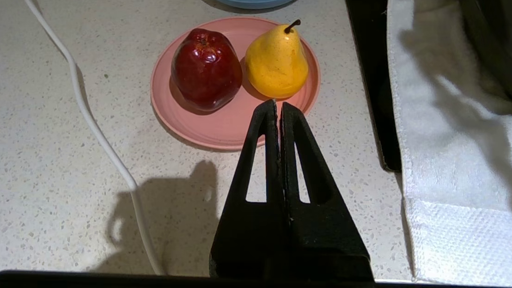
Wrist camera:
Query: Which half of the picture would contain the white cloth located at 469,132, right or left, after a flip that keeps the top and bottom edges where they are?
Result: left
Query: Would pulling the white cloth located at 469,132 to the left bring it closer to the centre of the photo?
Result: yes
